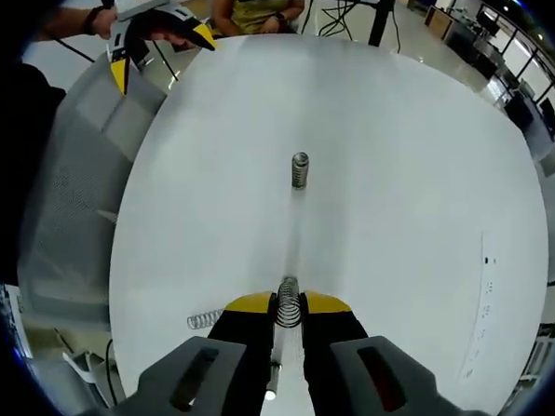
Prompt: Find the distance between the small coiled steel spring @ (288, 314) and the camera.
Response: Somewhere near 4.0 inches.

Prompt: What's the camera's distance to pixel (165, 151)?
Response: Its depth is about 9.7 inches.

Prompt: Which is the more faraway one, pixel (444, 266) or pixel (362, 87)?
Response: Pixel (362, 87) is further.

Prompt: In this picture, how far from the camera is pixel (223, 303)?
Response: About 7.4 inches from the camera.

